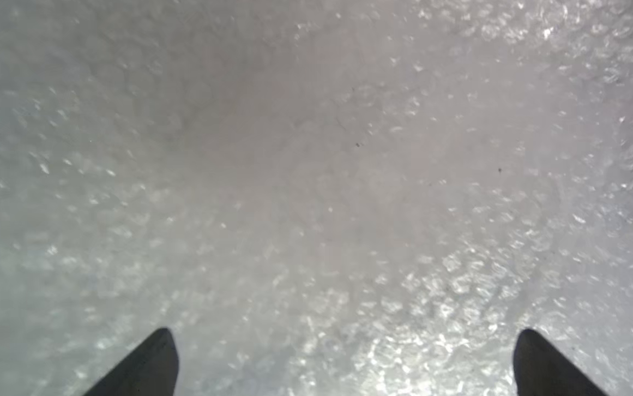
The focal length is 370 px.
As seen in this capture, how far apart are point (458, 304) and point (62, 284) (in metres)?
0.184

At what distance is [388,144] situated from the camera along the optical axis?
0.587ft

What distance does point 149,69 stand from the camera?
5.94 inches

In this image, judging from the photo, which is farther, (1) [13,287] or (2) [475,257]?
(2) [475,257]

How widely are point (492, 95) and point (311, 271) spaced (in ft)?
0.420

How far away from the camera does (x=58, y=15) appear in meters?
0.141

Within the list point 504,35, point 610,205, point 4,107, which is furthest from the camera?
point 610,205

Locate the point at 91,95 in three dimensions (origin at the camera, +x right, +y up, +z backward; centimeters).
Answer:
(-8.7, 3.9, -14.9)

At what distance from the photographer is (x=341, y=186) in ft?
0.587

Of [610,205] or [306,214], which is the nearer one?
[306,214]

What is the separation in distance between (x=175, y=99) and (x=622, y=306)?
0.924 feet

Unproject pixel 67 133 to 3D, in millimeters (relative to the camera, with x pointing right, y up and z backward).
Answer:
(-96, 25, -151)

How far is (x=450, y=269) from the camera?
0.654 feet

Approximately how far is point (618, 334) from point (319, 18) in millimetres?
257

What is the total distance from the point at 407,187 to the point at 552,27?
119mm

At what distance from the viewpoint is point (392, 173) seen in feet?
0.600

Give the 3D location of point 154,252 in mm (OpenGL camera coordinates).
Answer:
(-68, -20, -168)

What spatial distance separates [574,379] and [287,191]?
12.5cm

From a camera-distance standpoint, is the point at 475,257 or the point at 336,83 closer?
the point at 336,83

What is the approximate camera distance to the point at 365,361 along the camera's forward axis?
200mm

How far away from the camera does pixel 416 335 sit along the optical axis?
0.665 ft

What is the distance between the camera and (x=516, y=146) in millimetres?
192

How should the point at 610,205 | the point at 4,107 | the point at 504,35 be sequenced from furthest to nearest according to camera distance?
the point at 610,205 → the point at 504,35 → the point at 4,107
